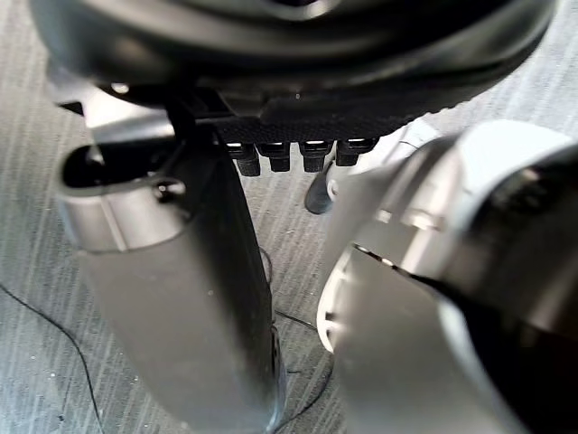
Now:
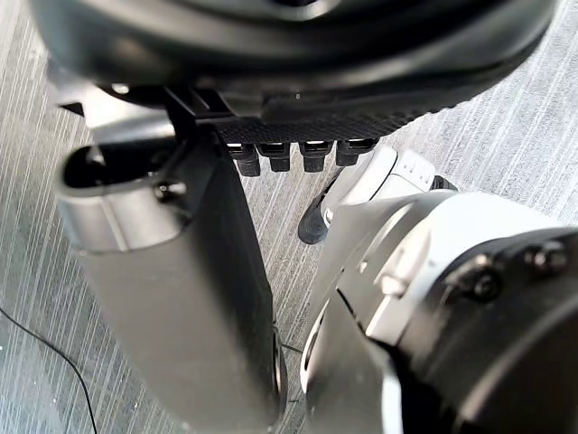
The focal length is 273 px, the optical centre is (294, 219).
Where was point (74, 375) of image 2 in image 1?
[73, 349]
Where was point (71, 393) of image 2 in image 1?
[70, 367]
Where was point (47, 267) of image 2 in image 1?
[46, 239]
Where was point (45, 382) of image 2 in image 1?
[43, 357]
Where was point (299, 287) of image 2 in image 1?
[304, 258]
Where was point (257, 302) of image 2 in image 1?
on the gripper
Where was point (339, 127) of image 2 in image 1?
on the gripper
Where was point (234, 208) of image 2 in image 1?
on the gripper
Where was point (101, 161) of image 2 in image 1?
on the gripper
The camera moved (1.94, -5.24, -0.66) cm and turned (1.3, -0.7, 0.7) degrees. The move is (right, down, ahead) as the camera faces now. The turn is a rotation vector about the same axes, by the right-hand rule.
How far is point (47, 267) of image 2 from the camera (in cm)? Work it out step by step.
Match in image 1: (46, 239)
Lens distortion: small
Without the rotation = (46, 239) rotated by (-1.3, 0.7, -0.7) degrees = (52, 248)
Disparity in y = 248 − 267 = -19 px
Pixels from centre = 248 − 219 = 29 px
Depth = (focal length × move down − pixels from centre × move ahead) ÷ disparity = (273 × (-5.24) − 29 × (-0.66)) ÷ (-19) = (-1430.52 − (-19.14)) ÷ (-19) = -1411.38 ÷ (-19) = 74.3 cm
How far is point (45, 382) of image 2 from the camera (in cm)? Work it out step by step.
Match in image 1: (43, 357)
Lens distortion: too large to triangulate
Depth by eye ≈ 77.1 cm
